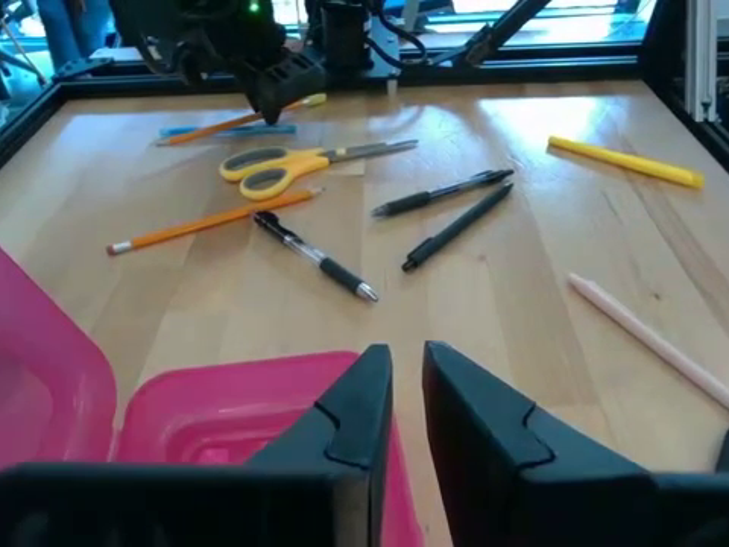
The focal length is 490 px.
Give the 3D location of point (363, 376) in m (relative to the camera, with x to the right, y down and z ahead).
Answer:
(0.000, 0.018, 0.086)

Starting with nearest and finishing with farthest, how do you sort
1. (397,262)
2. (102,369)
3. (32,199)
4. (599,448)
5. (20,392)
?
(599,448), (102,369), (20,392), (397,262), (32,199)

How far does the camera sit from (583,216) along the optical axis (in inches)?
16.08

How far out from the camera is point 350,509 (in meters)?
0.043

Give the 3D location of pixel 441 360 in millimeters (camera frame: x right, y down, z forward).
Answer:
(14, 16, 93)

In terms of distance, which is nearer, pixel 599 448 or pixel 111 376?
pixel 599 448

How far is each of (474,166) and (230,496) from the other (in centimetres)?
46.0

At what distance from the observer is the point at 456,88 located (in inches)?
22.98

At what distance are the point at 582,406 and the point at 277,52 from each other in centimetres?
37.9

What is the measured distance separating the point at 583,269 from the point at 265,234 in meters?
0.247

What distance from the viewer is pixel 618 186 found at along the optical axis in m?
0.439

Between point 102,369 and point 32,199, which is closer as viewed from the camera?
point 102,369

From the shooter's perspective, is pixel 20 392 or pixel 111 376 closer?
pixel 111 376

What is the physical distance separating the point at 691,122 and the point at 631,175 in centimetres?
13.1

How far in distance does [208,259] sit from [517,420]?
34.7 cm

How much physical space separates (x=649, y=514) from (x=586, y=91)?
0.622 meters

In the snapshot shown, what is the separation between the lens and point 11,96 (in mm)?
2273

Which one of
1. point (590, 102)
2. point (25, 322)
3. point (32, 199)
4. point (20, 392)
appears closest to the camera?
point (25, 322)

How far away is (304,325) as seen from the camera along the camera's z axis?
33.4 cm

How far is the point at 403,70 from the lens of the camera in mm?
581

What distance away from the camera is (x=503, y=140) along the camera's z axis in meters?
0.497

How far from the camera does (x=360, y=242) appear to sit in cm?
39.2

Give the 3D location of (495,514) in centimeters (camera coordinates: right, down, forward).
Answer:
(1.7, 3.1, 6.3)
